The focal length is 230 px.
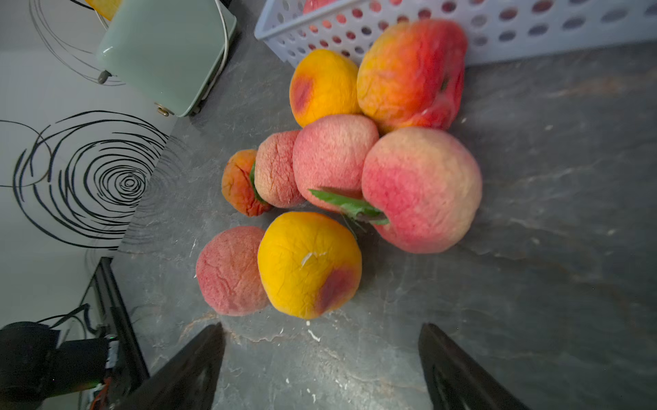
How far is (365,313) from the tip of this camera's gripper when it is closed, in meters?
0.08

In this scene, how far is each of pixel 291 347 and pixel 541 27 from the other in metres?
0.27

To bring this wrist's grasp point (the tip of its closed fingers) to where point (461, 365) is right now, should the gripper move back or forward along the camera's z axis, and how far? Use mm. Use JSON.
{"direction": "back", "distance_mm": 26}

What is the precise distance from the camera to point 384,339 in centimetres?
15.7

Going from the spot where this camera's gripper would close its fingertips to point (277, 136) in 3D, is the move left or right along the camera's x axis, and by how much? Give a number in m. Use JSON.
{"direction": "left", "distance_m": 0.041}

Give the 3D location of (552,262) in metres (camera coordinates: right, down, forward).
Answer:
(0.122, 0.029, 0.121)

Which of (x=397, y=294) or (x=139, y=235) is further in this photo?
(x=139, y=235)

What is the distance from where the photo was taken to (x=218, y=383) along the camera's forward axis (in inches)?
9.09

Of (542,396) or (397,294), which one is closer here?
(542,396)

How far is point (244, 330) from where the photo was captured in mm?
233

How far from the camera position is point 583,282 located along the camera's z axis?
11.3cm

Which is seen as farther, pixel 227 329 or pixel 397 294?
pixel 227 329

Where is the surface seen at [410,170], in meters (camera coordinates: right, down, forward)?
(0.042, -0.015, 0.110)

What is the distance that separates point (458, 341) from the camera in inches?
5.26

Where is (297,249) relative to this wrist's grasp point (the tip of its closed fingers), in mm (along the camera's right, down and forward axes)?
(-15, -25, 42)

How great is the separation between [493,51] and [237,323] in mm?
309

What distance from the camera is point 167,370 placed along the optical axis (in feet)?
0.22

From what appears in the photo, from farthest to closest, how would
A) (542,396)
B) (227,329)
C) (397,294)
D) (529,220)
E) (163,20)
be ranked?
(163,20) → (227,329) → (397,294) → (529,220) → (542,396)

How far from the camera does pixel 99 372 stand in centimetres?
33.6

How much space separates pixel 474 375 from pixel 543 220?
109 mm

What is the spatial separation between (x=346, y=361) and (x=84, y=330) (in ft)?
1.64

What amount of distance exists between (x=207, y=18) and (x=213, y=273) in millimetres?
475

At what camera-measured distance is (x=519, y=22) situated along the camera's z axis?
5.31 inches

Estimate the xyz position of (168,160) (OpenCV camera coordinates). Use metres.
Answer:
(-0.345, -0.092, 0.518)

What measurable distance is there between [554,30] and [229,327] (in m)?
0.34

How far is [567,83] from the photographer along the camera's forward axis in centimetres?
14.0

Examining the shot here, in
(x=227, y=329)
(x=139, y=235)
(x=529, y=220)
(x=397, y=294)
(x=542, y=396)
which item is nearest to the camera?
(x=542, y=396)
